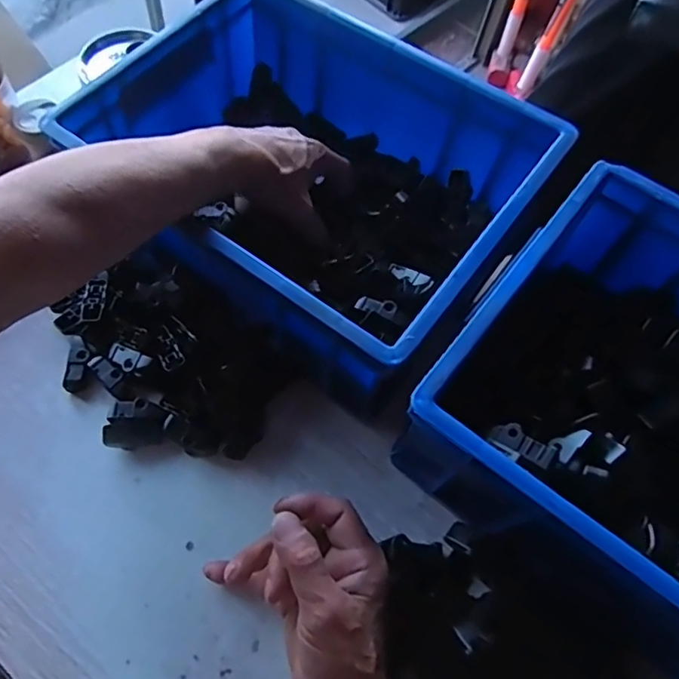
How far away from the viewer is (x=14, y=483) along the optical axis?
16.58 inches

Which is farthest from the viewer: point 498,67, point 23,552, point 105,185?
point 498,67

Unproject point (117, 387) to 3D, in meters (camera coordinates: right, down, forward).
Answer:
(-0.181, 0.039, 0.450)

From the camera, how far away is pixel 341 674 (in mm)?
330

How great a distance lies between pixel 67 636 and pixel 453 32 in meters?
2.070

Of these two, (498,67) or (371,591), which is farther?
(498,67)

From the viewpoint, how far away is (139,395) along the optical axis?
45.3 cm

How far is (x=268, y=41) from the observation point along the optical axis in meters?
0.570

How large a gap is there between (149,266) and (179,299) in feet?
0.151

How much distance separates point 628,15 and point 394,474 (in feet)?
2.530

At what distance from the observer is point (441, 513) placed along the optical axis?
451mm

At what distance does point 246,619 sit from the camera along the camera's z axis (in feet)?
1.311

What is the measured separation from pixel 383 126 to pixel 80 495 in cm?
43.0

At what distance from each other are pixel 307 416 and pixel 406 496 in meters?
0.100

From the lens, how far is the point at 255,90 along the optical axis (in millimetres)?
607

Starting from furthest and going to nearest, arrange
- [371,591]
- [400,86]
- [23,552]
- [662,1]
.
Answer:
[662,1] > [400,86] > [23,552] > [371,591]

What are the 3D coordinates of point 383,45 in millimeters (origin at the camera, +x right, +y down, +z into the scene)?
(37, -256, 503)

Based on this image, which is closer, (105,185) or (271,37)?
(105,185)

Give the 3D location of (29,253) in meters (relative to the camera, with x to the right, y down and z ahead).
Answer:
(-0.160, -0.045, 0.281)

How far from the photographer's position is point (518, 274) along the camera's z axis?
39.7 centimetres

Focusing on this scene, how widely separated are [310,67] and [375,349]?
0.351 m

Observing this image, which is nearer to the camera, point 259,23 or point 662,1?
point 259,23

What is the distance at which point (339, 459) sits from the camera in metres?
0.463
